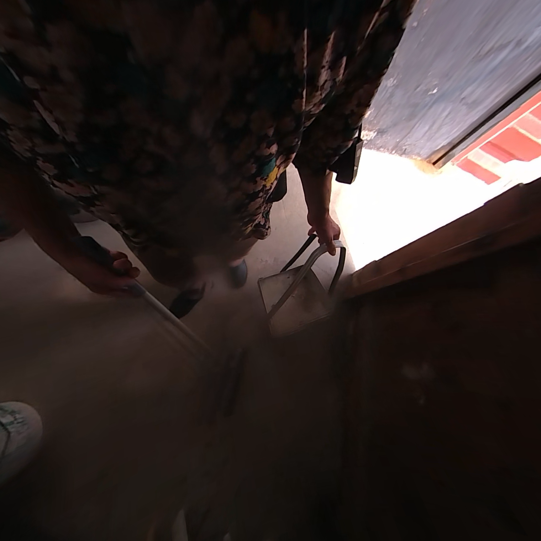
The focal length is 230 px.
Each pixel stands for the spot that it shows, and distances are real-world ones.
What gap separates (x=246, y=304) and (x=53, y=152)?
3.452 ft

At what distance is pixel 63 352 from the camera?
2.713 ft

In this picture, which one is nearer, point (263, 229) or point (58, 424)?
point (263, 229)

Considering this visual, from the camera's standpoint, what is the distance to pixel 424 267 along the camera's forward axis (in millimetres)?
754

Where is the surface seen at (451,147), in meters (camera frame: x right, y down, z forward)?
(1.183, -0.802, 1.499)

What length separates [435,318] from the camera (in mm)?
706

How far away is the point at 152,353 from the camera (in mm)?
1011

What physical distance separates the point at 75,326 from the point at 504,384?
1311 mm

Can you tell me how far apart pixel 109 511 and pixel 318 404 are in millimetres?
828

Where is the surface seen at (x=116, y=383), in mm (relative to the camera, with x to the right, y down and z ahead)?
(-608, 447, 907)

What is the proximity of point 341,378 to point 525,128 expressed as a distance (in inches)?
74.75

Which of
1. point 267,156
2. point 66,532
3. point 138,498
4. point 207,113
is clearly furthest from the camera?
point 138,498

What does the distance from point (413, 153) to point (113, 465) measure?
223.6cm

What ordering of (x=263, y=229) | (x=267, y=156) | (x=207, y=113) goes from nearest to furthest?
(x=207, y=113) < (x=267, y=156) < (x=263, y=229)

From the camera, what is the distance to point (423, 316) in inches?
29.45

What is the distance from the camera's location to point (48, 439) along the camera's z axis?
0.746 m

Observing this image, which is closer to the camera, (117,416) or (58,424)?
(58,424)

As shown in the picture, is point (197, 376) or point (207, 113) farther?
point (197, 376)

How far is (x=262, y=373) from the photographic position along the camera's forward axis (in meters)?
1.141

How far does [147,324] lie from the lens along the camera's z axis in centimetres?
103.9

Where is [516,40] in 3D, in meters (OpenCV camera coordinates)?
(0.992, -0.926, 0.926)

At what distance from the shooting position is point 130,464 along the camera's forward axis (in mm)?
838

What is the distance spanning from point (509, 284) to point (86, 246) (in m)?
0.857
